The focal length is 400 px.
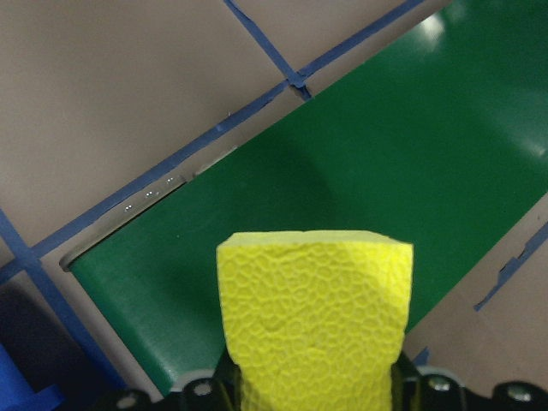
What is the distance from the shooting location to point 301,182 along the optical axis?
9.46 inches

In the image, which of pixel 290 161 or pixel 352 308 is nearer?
pixel 352 308

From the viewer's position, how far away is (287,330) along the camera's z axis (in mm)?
120

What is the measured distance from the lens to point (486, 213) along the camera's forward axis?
10.06 inches

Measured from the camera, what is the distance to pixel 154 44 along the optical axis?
1.055 ft

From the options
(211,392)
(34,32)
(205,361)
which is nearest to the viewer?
(211,392)

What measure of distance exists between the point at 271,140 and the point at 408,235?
102mm

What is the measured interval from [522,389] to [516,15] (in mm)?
303

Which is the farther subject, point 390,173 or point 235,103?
point 235,103

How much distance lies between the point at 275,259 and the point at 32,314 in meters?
0.23

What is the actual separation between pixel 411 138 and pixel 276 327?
0.18 meters

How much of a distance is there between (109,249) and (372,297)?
153 mm

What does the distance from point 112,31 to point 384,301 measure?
0.31 metres

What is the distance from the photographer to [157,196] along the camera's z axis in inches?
8.97

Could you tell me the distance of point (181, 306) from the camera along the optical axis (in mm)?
214

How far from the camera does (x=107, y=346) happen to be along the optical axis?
10.52 inches

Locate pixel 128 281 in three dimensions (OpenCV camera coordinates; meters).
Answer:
(-0.080, 0.040, 0.213)

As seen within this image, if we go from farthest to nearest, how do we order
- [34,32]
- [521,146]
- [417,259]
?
[34,32]
[521,146]
[417,259]

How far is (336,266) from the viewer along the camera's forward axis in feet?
0.39

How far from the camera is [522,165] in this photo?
0.27 meters

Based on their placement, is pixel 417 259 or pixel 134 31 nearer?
pixel 417 259

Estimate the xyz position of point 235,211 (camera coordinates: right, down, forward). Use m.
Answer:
(-0.025, 0.003, 0.230)

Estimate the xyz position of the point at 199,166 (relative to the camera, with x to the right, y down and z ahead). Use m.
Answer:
(-0.060, -0.030, 0.305)
